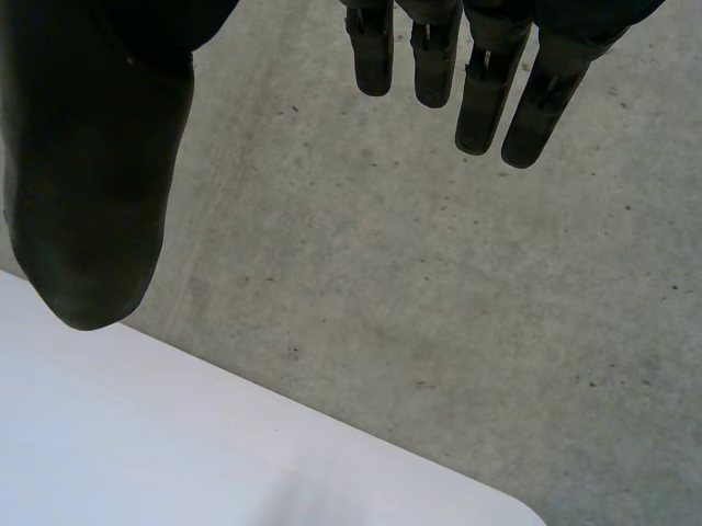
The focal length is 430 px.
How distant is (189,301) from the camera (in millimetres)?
699

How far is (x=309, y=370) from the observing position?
26.97 inches

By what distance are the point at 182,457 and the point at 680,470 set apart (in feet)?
2.285

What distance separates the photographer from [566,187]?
0.616m

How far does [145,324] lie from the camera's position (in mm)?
712

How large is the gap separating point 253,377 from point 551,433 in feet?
1.531

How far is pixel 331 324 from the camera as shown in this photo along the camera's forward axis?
674mm

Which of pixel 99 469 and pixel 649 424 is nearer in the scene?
pixel 99 469

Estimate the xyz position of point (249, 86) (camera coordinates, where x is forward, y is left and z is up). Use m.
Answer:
(0.657, 0.149, 0.265)

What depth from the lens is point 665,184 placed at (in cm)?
59.9

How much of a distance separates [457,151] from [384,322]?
27.7 cm

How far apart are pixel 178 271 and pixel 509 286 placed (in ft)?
1.694

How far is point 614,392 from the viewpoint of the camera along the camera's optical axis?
0.632 meters

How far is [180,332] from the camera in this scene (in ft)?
2.315

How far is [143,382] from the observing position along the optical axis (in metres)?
0.584

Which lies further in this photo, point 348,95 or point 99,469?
point 348,95

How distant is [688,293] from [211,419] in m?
0.685

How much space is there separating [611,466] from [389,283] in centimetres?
43.1

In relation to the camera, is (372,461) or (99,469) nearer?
(99,469)

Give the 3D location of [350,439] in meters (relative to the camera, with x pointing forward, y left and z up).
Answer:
(0.644, -0.005, -0.270)

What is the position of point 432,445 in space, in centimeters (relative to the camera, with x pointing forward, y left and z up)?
(67.2, -13.4, -29.1)
